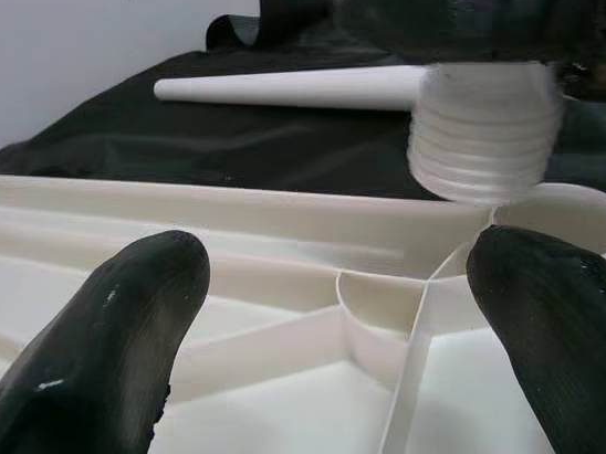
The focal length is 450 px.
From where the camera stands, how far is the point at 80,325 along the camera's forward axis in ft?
0.202

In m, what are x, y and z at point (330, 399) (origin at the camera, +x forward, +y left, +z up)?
(0.161, -0.010, -0.062)

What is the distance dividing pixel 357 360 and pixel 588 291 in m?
0.110

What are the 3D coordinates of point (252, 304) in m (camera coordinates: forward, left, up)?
(0.198, 0.022, -0.034)

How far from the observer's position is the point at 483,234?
98mm

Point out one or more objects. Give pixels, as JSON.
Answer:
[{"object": "round socket cup", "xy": [563, 217]}]

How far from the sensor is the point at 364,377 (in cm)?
16.1

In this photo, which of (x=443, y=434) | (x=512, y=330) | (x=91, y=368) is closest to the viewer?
(x=91, y=368)

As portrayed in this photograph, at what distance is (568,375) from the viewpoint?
0.068 m

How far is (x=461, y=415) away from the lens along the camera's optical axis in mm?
144

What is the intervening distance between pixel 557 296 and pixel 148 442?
7.1 centimetres

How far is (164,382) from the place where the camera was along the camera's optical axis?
81 mm

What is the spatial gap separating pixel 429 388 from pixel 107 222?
204mm

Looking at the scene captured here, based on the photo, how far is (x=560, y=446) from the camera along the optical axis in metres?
0.071

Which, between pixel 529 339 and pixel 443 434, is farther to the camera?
pixel 443 434

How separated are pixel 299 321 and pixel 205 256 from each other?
84 millimetres

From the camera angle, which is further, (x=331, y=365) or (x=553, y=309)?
(x=331, y=365)

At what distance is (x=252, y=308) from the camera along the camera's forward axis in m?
0.197
